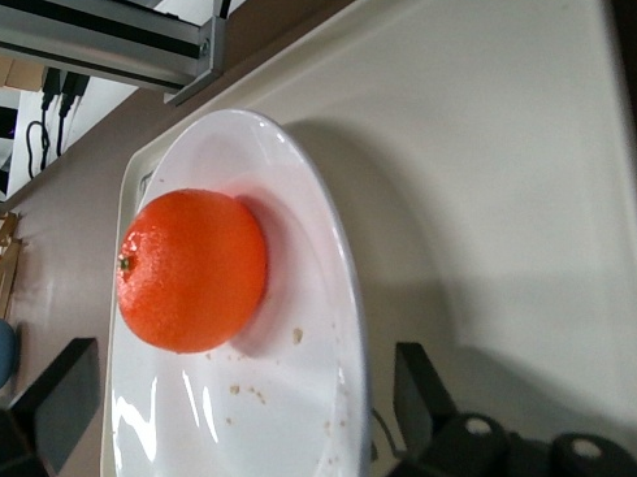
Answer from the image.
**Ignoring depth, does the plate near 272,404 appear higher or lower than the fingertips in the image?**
lower

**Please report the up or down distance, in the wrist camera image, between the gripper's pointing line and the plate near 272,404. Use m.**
down: 0.046 m

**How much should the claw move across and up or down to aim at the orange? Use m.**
left: 0.027 m and up: 0.018 m

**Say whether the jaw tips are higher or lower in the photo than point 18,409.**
higher

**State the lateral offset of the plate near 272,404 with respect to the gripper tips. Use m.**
right: 0.006 m

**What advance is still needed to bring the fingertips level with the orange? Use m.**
0.050 m

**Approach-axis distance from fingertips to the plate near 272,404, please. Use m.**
0.045 m

